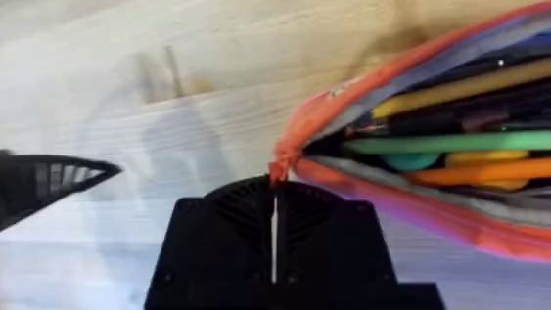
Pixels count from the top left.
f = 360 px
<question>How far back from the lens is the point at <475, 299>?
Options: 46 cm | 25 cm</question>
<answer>25 cm</answer>
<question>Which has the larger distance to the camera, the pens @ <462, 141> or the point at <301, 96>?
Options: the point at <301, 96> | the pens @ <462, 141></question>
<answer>the point at <301, 96></answer>
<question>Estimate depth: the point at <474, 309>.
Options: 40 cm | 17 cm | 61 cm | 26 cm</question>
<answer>26 cm</answer>
